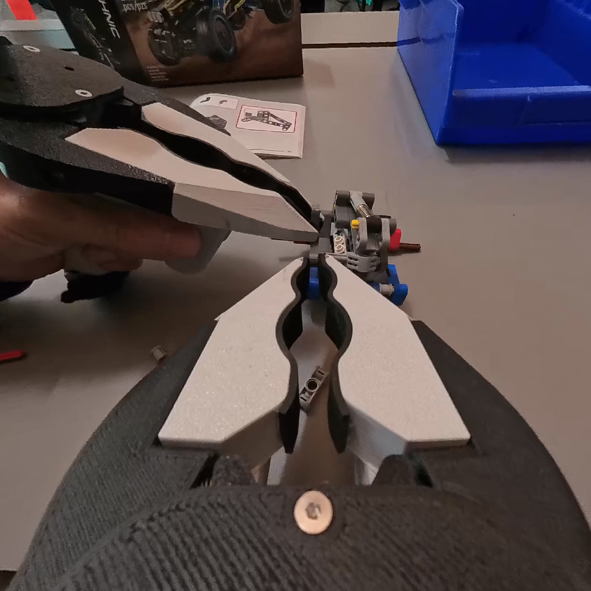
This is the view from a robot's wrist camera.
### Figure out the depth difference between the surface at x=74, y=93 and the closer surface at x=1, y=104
21 mm.

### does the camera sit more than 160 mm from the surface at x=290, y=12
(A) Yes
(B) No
(A)

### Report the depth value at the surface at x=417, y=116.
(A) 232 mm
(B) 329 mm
(B)

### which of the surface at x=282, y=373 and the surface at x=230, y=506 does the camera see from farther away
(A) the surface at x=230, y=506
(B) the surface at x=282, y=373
(B)

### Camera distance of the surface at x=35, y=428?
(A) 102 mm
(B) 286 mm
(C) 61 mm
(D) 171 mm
(D)

